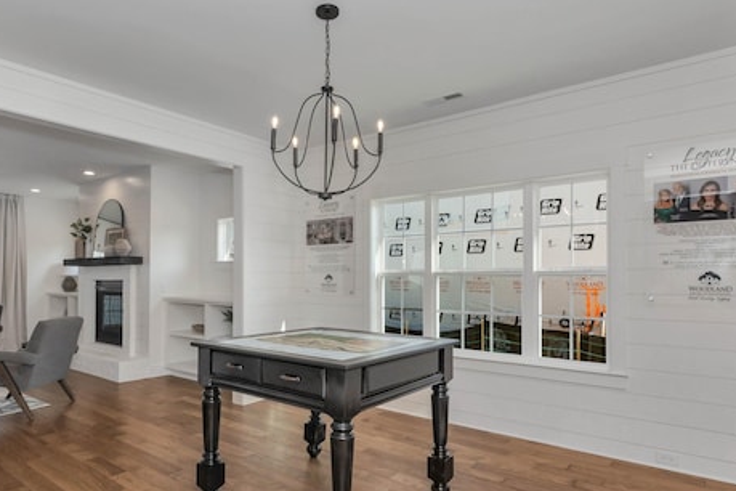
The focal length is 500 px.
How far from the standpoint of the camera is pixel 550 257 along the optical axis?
388cm

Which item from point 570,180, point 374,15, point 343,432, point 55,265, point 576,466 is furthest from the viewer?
point 55,265

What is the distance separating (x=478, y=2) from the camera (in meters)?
2.61

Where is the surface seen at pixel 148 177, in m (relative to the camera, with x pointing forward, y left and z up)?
(5.94, 2.70, 0.82)

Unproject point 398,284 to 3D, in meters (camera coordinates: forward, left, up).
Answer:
(4.64, -0.27, -0.38)

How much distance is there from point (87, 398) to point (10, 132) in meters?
2.67

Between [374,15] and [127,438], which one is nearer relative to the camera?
[374,15]

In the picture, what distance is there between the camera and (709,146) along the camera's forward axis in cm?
324

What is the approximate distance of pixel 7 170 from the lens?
6024 millimetres

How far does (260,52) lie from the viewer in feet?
10.0

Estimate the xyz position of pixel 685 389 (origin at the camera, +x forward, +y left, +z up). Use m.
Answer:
(3.23, -2.00, -0.92)

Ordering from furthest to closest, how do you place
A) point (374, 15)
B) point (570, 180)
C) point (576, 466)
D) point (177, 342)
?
1. point (177, 342)
2. point (570, 180)
3. point (576, 466)
4. point (374, 15)

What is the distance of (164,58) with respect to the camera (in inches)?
123

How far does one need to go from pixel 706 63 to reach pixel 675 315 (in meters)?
1.58

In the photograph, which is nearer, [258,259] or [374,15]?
[374,15]

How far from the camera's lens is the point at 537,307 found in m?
3.88

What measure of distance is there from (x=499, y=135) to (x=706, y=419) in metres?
2.40

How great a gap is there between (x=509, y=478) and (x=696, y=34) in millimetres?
2805

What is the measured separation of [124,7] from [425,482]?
3.10 meters

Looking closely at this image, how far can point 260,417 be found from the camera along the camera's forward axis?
4205mm

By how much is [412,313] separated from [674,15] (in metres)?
2.79

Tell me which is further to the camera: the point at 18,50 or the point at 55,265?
the point at 55,265

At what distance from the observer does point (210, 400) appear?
2.63 metres
